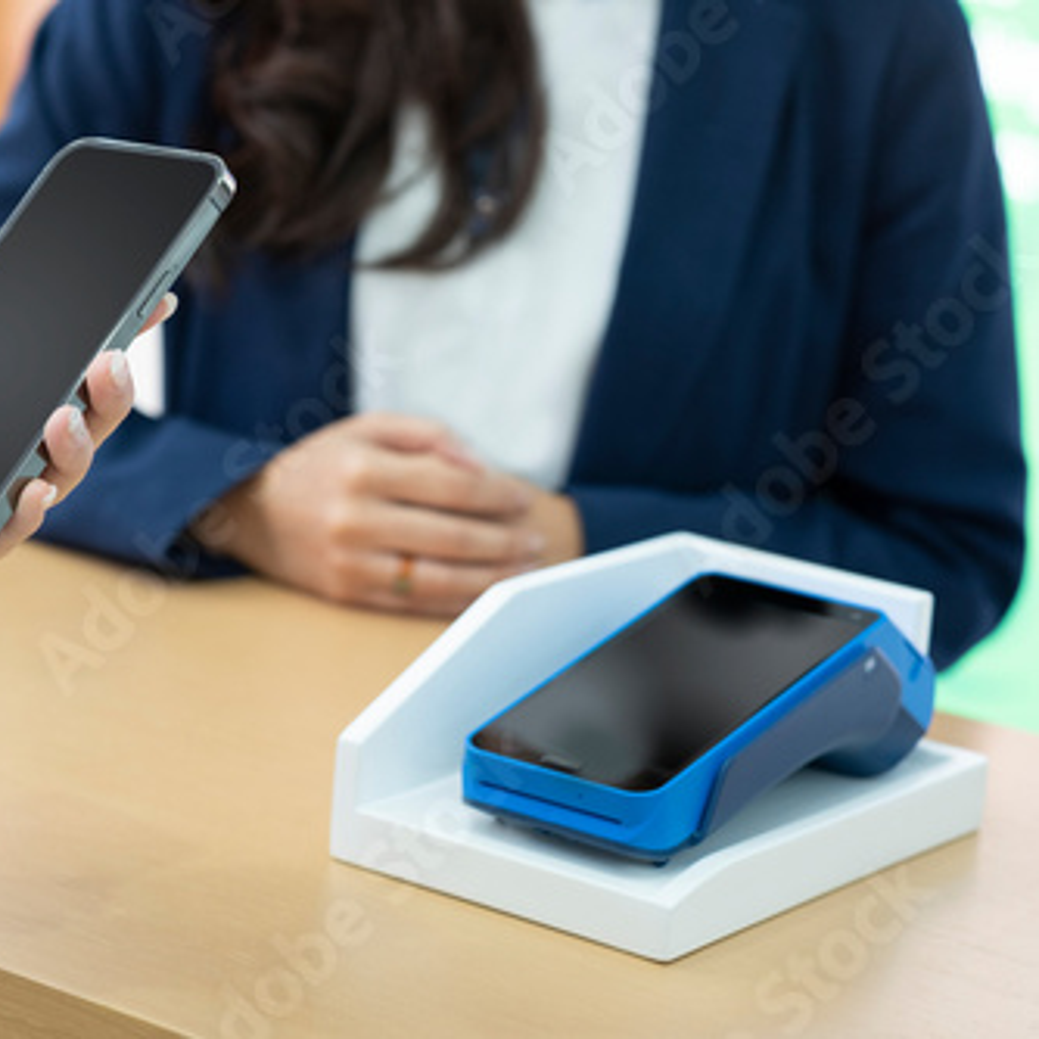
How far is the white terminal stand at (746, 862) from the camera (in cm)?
114.3
